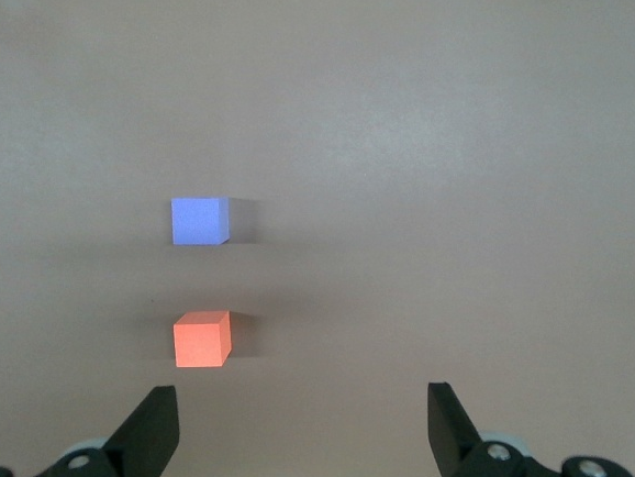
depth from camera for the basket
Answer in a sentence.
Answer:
I can't tell, because I don't see any basket.
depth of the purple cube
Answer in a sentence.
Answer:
The purple cube lies at roughly 54.6 cm from the camera.
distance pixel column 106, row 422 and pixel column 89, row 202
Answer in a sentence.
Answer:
Taking depth into account, pixel column 106, row 422 and pixel column 89, row 202 are 33.5 cm apart.
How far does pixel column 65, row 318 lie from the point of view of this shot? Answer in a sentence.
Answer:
In camera coordinates, pixel column 65, row 318 has a depth of 63.2 cm.
